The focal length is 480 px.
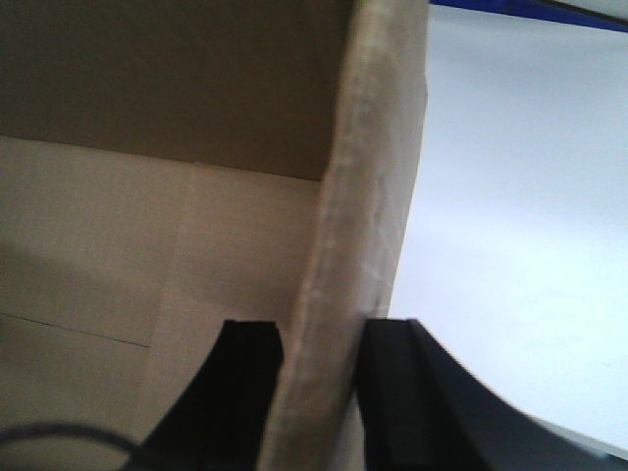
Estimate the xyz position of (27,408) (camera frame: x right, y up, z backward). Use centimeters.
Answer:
(-20.2, -13.4, -34.7)

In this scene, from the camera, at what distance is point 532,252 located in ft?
1.610

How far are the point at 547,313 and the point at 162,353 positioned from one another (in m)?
0.348

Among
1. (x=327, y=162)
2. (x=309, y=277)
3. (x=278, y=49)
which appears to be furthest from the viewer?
(x=327, y=162)

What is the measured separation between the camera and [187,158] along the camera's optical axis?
34.4 centimetres

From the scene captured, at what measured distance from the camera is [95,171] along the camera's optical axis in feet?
1.197

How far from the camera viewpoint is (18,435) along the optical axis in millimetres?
355

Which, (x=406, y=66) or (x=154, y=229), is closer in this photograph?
(x=406, y=66)

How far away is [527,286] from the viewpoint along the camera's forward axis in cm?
48.2

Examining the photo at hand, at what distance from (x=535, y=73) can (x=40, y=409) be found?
0.554 meters

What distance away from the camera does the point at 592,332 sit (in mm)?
455

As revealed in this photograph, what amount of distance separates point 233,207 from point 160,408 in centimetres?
14.8

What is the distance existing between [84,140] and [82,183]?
35mm

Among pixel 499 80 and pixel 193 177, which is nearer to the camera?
pixel 193 177

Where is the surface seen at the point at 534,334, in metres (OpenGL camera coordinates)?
(0.208, -0.108, -0.461)

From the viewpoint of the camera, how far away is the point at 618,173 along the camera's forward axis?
1.615 feet

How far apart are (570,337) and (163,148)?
398 millimetres

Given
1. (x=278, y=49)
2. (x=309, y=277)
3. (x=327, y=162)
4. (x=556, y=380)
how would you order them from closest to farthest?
(x=309, y=277), (x=278, y=49), (x=327, y=162), (x=556, y=380)

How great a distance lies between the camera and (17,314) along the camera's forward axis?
365 mm

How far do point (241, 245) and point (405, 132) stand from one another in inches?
9.30

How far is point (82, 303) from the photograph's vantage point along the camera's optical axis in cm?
35.6

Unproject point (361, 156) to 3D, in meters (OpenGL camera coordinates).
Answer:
(0.007, 0.010, -0.074)

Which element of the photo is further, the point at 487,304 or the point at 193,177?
the point at 487,304
